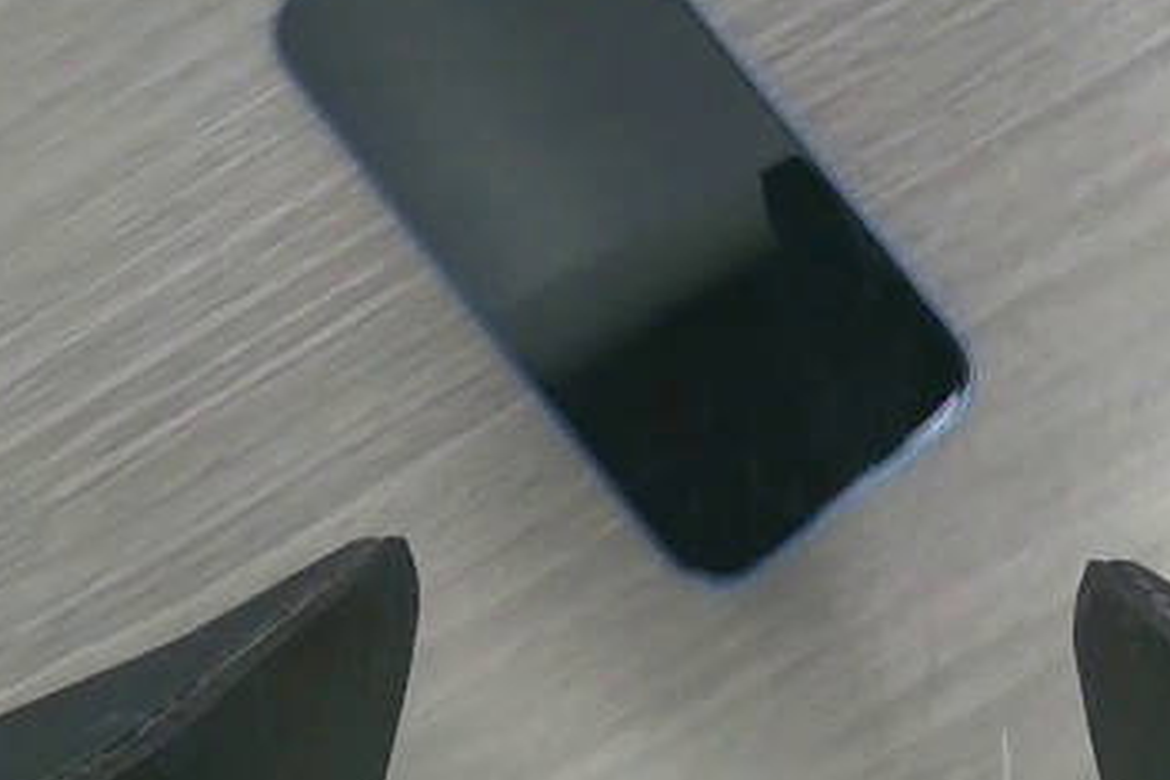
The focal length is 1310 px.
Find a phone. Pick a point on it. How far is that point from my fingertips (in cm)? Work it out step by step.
Where the fingertips would meet: pixel (737, 590), depth ≈ 14.9 cm
Phone: pixel (611, 198), depth ≈ 25.4 cm
Forward = object depth − fingertip depth = 25.4 − 14.9 = 10.5 cm
Right of the fingertips ≈ -2.6 cm
Down from the fingertips ≈ -6.3 cm
Total distance = √(forward² + right² + down²) = √(10.5² + (-2.6)² + (-6.3)²) = 12.5 cm
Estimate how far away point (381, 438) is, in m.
0.26
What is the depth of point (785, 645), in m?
0.26
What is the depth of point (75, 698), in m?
0.10
